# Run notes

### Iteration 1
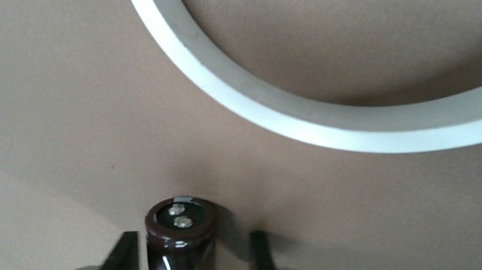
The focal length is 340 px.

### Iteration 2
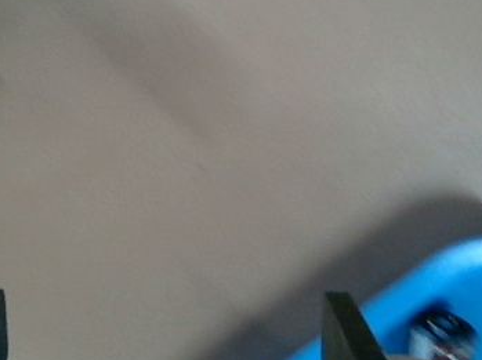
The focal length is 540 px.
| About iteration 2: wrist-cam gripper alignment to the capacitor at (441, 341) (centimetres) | 12.2 right / 4.7 down |
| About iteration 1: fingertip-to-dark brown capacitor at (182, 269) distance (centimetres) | 3.0 |
